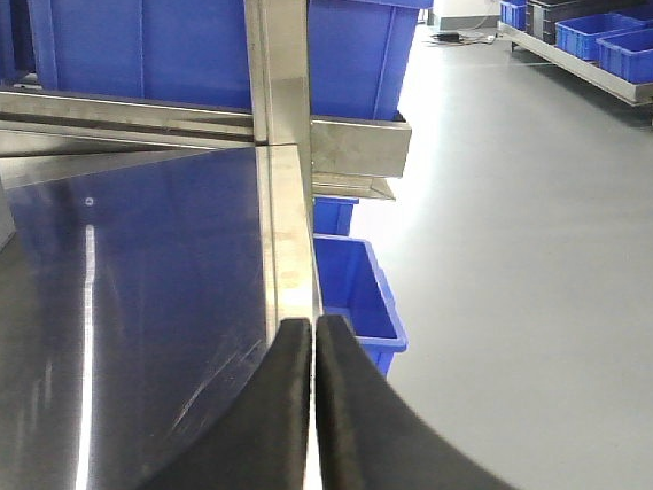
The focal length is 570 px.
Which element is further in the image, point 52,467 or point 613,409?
point 613,409

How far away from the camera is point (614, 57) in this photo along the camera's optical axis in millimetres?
2975

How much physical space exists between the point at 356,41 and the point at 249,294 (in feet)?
1.38

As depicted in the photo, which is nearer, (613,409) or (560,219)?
(613,409)

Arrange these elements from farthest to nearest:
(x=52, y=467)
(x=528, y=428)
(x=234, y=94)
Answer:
(x=528, y=428) → (x=234, y=94) → (x=52, y=467)

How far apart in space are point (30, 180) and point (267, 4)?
29.7 centimetres

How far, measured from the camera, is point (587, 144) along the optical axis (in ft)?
9.00

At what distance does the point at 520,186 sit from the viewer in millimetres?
2350

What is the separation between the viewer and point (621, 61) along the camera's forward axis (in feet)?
9.58

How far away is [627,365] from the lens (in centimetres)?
147.2

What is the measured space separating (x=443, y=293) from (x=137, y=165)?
1.28 m

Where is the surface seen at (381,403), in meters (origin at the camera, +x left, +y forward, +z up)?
(-0.008, 0.085, -0.023)

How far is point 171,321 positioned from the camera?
372mm

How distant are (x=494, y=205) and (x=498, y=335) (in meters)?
0.77

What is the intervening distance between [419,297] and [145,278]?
4.469ft

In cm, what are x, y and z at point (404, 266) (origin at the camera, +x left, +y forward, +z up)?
(-25.1, 185.2, -7.0)

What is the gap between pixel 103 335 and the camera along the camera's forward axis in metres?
0.36

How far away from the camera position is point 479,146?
8.966 ft

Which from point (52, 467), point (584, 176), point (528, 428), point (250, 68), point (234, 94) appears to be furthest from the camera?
point (584, 176)

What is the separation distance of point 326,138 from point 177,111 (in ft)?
0.60

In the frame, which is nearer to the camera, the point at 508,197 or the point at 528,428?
the point at 528,428

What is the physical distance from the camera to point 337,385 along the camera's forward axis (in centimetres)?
8.9

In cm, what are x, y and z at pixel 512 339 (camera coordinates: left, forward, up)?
(-49.3, 155.5, -24.9)
